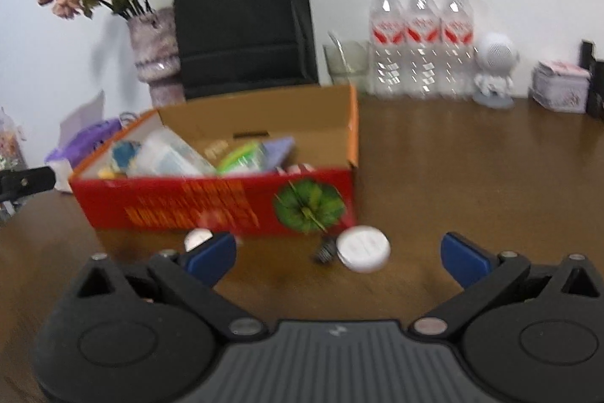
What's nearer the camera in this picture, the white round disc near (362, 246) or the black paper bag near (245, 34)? white round disc
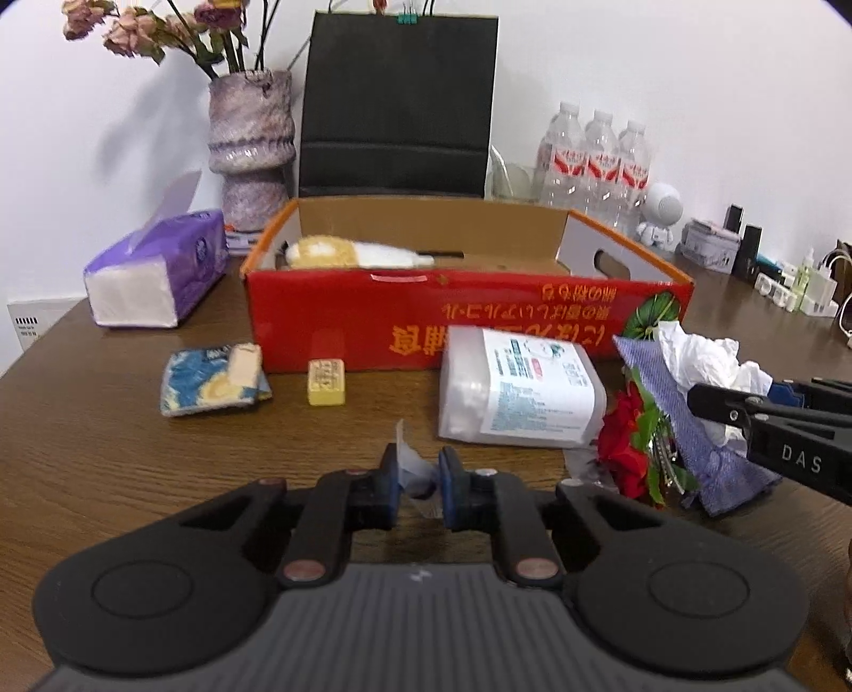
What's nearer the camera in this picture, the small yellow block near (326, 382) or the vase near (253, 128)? small yellow block
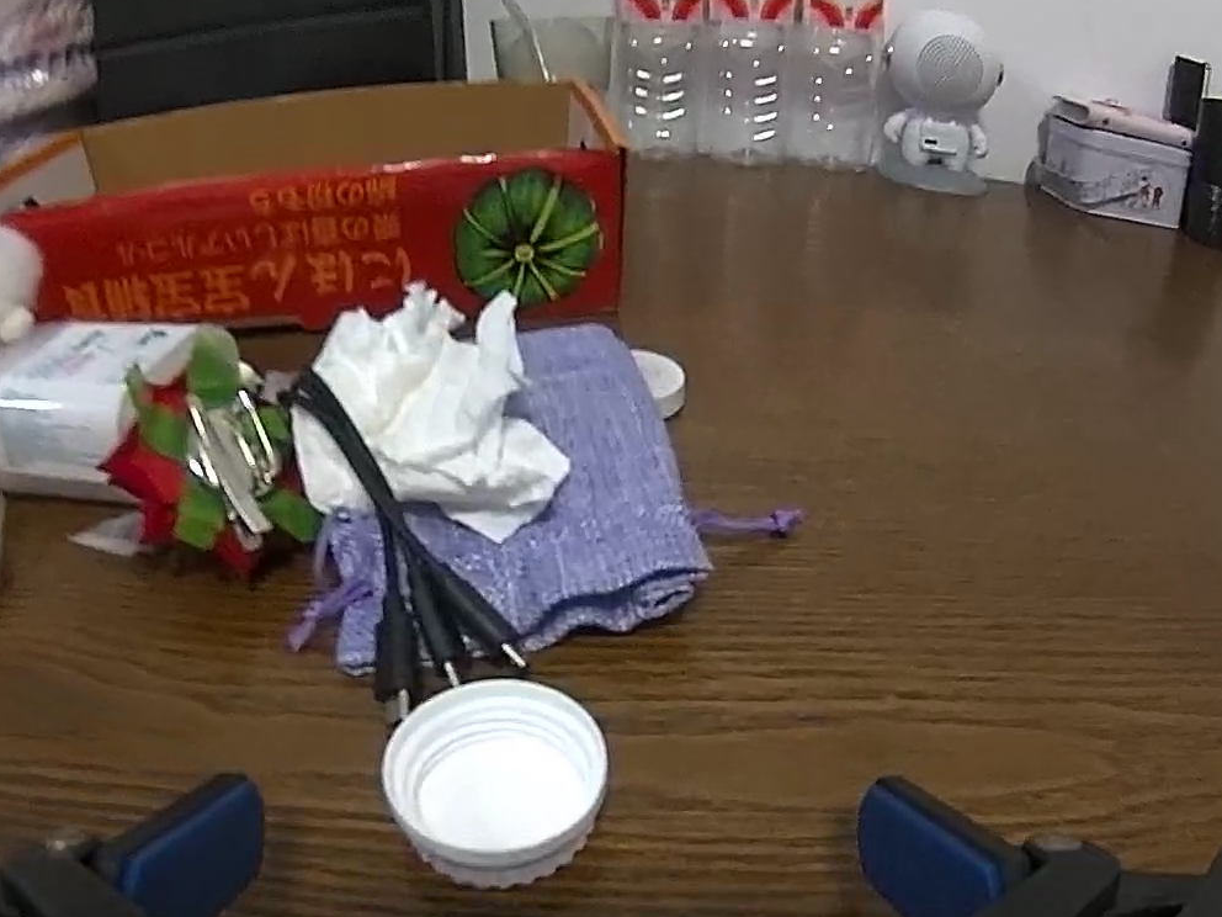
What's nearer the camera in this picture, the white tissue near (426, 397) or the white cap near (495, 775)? white cap
